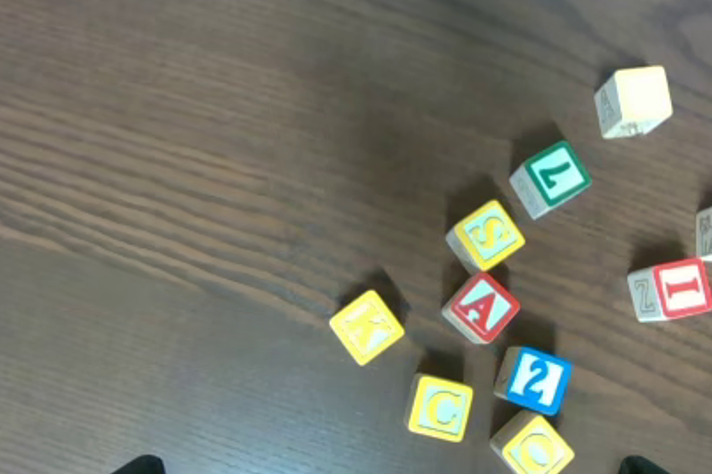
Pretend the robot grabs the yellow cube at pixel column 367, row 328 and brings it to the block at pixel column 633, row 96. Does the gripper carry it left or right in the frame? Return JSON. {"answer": "right"}
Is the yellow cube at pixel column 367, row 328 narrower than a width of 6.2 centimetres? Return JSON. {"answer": true}
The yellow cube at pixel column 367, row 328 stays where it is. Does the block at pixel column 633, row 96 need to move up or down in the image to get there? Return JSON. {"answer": "down"}
